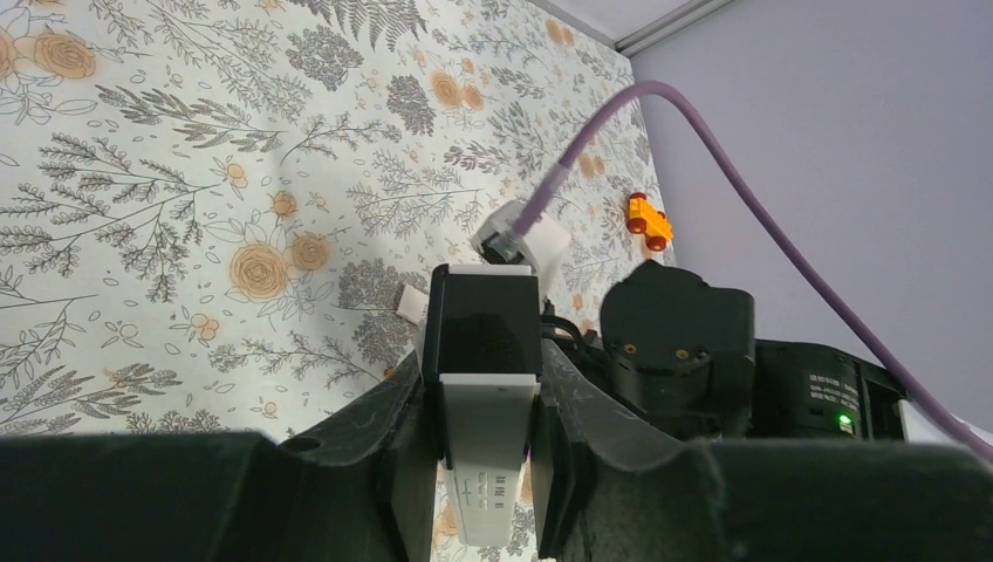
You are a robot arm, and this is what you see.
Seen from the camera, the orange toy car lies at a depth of 0.764m.
